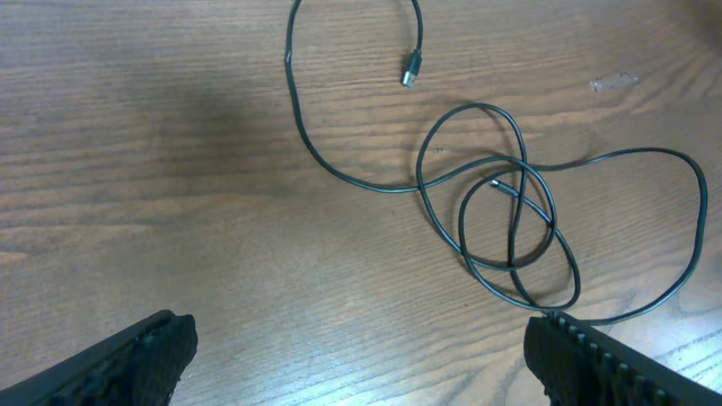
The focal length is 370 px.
sideways + vertical offset from gripper axis to the small USB plug near x=414, y=60
Use m. Return JSON. Count right and down as positive. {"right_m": 0.049, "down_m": -0.041}
Give me the depth of the small USB plug near x=414, y=60. Use m. Return JSON. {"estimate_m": 0.352}
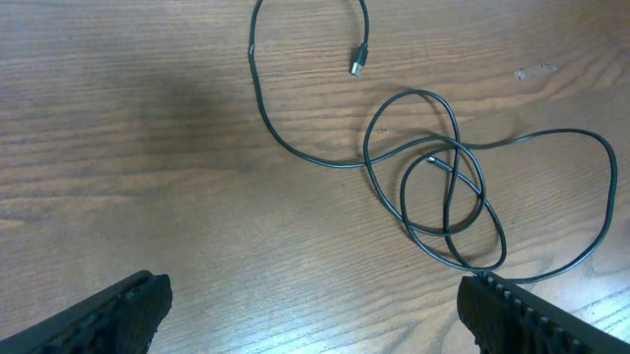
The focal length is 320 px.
sideways + vertical offset from gripper axis to the small USB plug near x=361, y=55
Use m. Return JSON. Count right and down as positive. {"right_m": 0.049, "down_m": -0.038}
Give me the depth of the small USB plug near x=361, y=55. Use m. Return JSON. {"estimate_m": 0.351}
